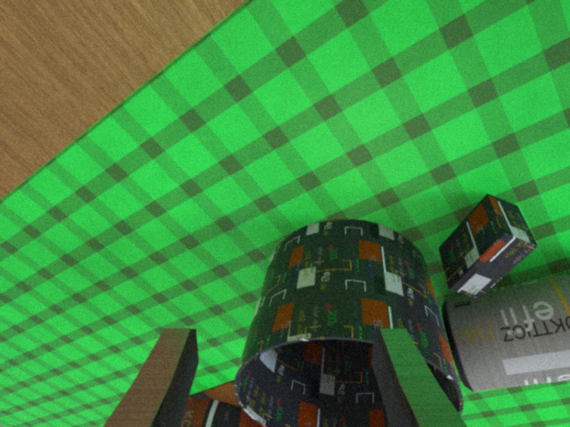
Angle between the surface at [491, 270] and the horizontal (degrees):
0 deg
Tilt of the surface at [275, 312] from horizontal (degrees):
87 deg
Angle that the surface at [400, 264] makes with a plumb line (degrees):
3 deg
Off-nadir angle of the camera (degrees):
39 deg
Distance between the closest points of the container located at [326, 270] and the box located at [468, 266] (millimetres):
11 mm
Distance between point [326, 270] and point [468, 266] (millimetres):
87 mm
